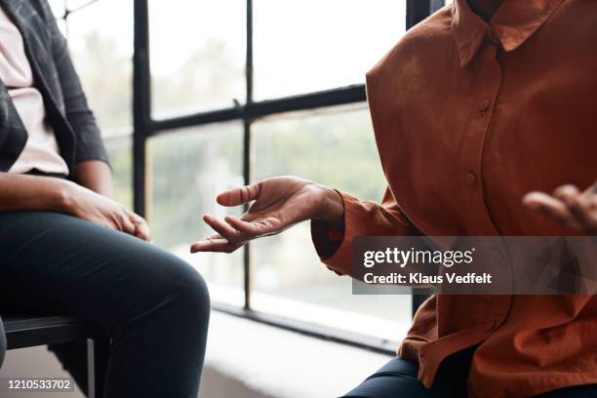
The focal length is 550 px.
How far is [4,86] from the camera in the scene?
1.16m

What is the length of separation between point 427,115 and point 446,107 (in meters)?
0.03

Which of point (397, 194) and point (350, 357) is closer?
point (397, 194)

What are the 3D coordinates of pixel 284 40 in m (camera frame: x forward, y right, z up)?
(1.76, -0.05, 0.51)

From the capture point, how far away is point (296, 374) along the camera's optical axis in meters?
1.34

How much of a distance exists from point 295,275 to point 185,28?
12.1ft

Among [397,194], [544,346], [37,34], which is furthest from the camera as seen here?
[37,34]

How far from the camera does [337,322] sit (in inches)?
66.2

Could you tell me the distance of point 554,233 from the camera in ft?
2.35

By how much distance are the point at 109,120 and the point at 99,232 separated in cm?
314

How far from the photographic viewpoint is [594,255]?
0.70 metres

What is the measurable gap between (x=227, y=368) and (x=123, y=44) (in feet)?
5.52

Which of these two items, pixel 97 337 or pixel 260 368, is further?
pixel 260 368

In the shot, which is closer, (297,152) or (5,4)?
(5,4)

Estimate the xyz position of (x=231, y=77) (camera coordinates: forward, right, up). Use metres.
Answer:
(2.04, -0.25, 0.45)

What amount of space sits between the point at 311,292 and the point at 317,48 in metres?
4.94

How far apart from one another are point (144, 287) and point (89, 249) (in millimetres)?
131

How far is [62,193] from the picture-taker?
110 centimetres

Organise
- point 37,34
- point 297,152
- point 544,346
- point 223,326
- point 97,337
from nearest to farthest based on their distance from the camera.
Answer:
point 544,346 → point 97,337 → point 37,34 → point 223,326 → point 297,152

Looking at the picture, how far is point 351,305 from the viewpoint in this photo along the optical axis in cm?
260

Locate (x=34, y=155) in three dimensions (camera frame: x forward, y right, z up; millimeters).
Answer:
(1213, -584, 96)

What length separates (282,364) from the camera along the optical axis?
4.65 ft

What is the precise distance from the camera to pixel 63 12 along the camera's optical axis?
107 inches
